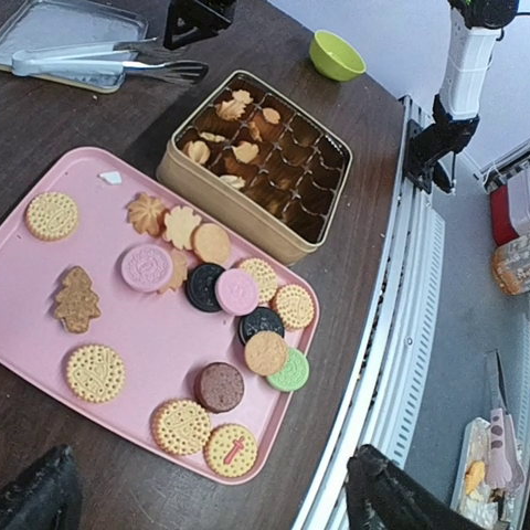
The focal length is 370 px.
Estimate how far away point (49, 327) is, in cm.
28.5
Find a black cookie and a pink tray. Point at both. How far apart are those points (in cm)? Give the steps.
Black cookie: pixel (202, 281), depth ≈ 34.0 cm
Pink tray: pixel (165, 339), depth ≈ 32.0 cm
Offset in the image plane ≈ 6.0 cm
Depth offset = 34.0 - 32.0 = 2.0 cm
Distance = √(offset in the image plane² + depth offset²) = √(6.0² + 2.0²) = 6.3 cm
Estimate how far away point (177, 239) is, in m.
0.342
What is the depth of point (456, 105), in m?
0.450
